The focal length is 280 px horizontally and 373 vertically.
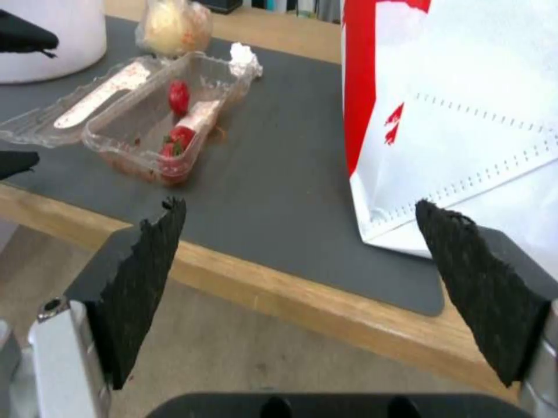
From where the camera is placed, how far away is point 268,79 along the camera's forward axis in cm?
42.9

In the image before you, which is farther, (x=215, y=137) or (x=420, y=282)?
(x=215, y=137)

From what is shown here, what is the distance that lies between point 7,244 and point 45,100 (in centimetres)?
113.0

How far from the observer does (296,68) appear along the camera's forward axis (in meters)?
0.468

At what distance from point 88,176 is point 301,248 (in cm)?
19.9

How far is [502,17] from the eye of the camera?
152mm

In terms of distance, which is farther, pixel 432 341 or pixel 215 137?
pixel 215 137

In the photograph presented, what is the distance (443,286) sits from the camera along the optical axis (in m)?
0.220

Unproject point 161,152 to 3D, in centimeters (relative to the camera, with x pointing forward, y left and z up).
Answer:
(25.5, 10.8, 3.9)

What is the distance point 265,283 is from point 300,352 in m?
0.777

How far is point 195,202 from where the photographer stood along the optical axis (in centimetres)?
25.0

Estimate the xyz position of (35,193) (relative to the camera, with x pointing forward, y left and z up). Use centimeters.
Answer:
(23.8, 21.0, 1.1)

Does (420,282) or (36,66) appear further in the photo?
(36,66)

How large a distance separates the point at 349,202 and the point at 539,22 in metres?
0.158

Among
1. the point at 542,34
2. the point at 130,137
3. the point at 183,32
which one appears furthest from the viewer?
the point at 183,32

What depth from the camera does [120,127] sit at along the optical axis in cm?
28.4

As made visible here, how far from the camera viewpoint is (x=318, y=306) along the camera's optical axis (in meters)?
0.199

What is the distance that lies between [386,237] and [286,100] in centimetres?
22.2

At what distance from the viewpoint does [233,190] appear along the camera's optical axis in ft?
0.868

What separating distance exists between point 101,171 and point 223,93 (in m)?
0.168

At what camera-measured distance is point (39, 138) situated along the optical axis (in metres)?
0.258

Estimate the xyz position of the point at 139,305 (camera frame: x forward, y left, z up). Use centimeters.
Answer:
(9.1, 4.6, -2.3)

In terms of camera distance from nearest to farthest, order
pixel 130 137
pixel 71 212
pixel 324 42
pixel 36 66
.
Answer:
pixel 71 212 < pixel 130 137 < pixel 36 66 < pixel 324 42
